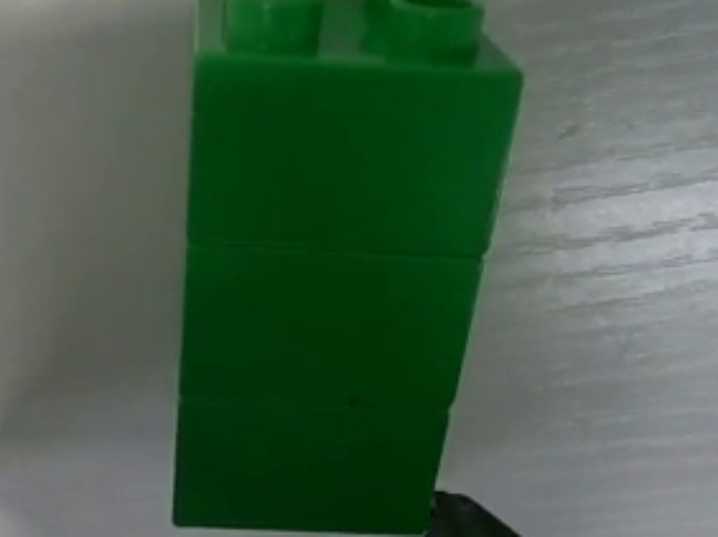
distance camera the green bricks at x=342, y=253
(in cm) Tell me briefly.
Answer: About 10.7 cm from the camera.
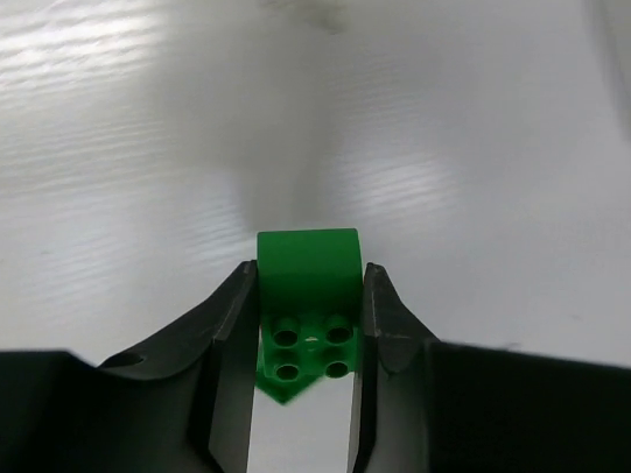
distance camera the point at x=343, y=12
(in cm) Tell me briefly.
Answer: About 15.5 cm from the camera.
